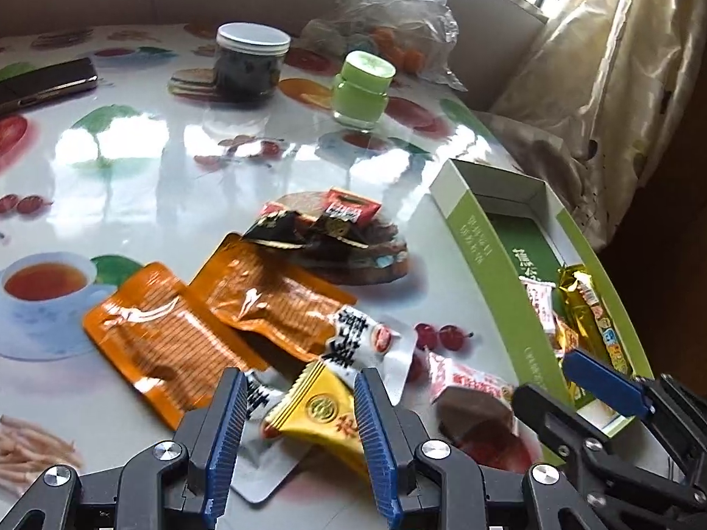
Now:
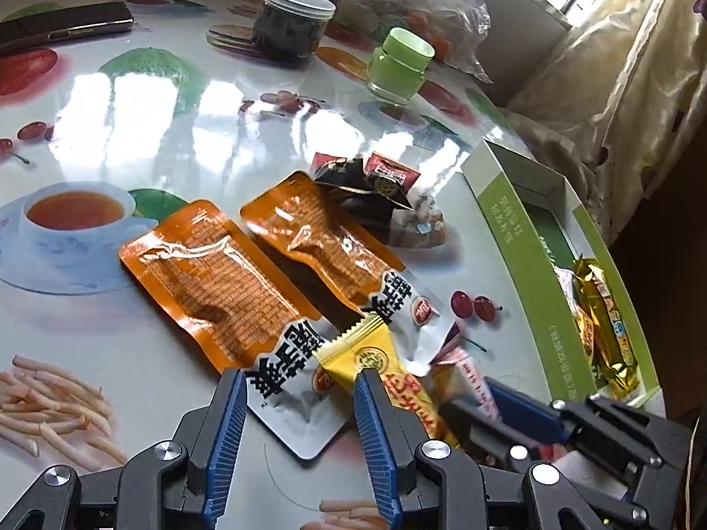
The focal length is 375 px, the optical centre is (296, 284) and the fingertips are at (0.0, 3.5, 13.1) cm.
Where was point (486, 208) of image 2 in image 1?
[456, 229]
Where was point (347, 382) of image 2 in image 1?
[293, 431]
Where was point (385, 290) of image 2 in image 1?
[341, 332]
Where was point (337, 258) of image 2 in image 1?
[286, 315]
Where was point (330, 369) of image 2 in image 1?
[276, 423]
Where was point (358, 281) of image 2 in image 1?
[313, 331]
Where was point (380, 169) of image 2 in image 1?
[334, 208]
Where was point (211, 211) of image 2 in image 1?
[162, 273]
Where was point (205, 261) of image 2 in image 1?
[156, 323]
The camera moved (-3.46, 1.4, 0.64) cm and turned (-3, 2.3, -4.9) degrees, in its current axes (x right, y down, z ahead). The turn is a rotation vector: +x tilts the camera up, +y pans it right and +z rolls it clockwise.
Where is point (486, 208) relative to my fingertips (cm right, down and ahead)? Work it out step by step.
In image 1: (456, 229)
Lens distortion: too large to triangulate
Depth ≈ 26.7 cm
Right of the camera ≈ 15.2 cm
Down from the camera ≈ -6.1 cm
Offset = (right, down, depth) − fingertips = (15.2, -6.1, 26.7) − (0.0, 3.5, 13.1) = (15.2, -9.6, 13.6) cm
Between the fingers? no
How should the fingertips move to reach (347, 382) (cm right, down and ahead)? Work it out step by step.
In image 1: (293, 431)
Lens distortion: small
Without the rotation = (293, 431) rotated by (3, -2.3, 4.9) degrees = (267, 408)
Disparity in x = 267 − 347 = -80 px
Pixels from centre = 267 − 296 = -29 px
Depth = (focal length × move right − pixels from centre × move ahead) ÷ disparity = (375 × (-3.46) − (-29) × 0.64) ÷ (-80) = (-1297.5 − (-18.56)) ÷ (-80) = -1278.94 ÷ (-80) = 16.0 cm
Right of the camera = (x − centre x) × depth ÷ focal length = (347 − 296) × 16.0 ÷ 375 = 2.2 cm
Down from the camera = (y − centre y) × depth ÷ focal length = (382 − 284) × 16.0 ÷ 375 = 4.2 cm
Offset = (right, down, depth) − fingertips = (2.2, 4.2, 16.0) − (0.0, 3.5, 13.1) = (2.2, 0.7, 2.9) cm
Between the fingers? no
